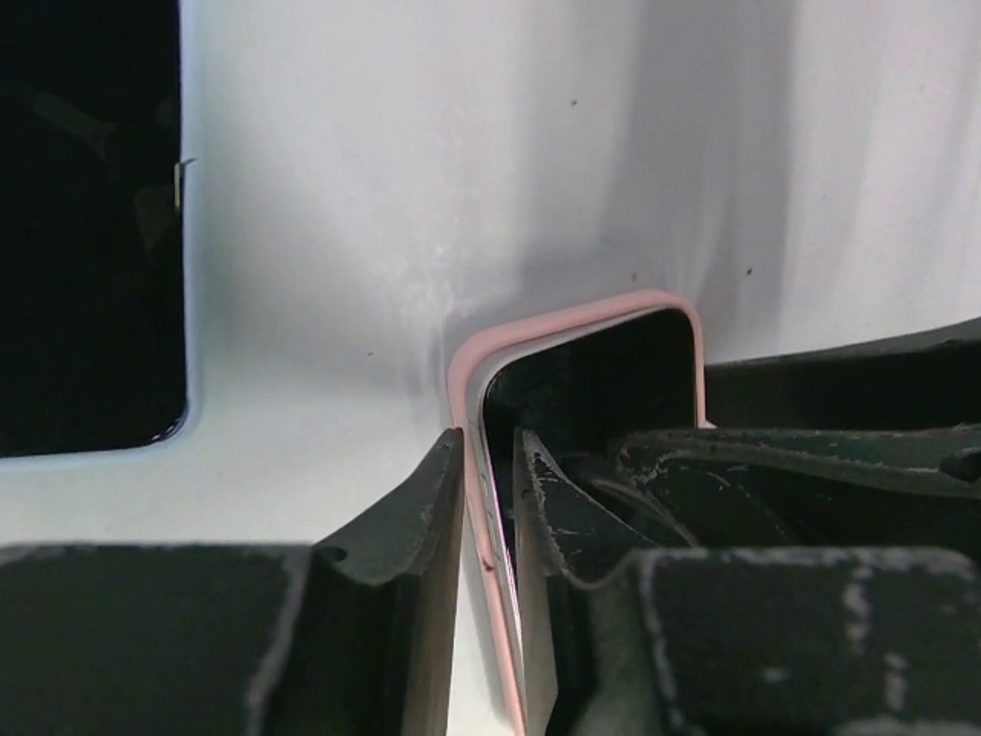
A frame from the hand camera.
Distance from the fingertips to the phone: 27mm.
